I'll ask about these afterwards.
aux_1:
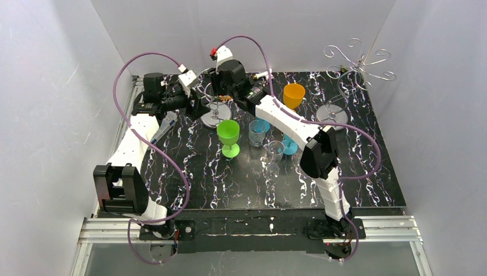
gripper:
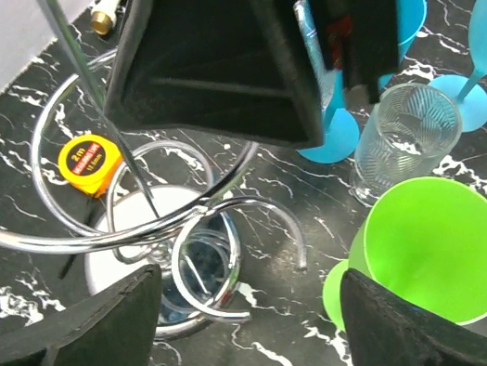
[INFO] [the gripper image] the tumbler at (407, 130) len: 11.8 cm
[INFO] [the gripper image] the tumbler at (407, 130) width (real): 6.3 cm
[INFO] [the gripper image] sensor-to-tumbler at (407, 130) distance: 34.4 cm
